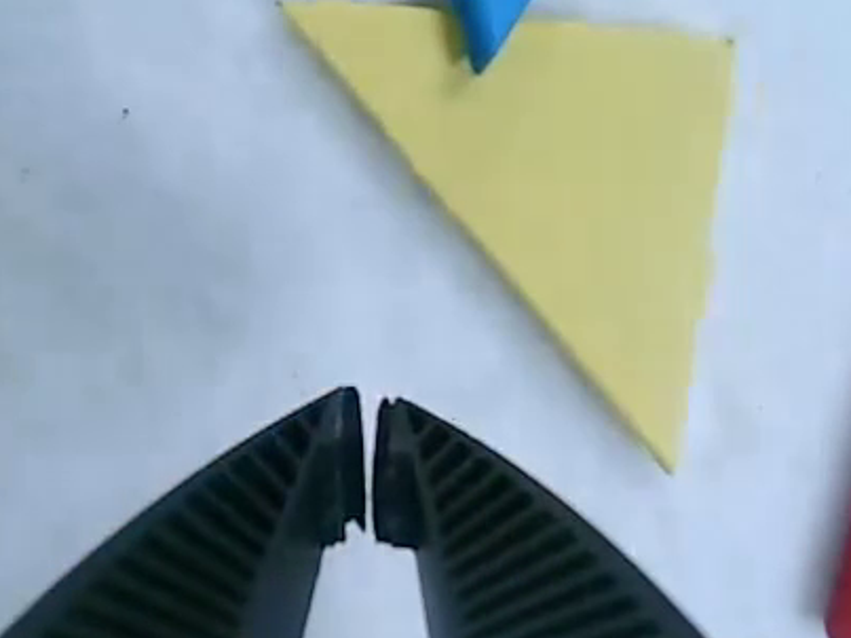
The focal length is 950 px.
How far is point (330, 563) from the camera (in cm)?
16.9
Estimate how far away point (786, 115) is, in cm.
15.7
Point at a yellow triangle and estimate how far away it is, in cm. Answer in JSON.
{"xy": [569, 157], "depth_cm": 15.2}
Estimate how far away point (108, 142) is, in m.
0.155
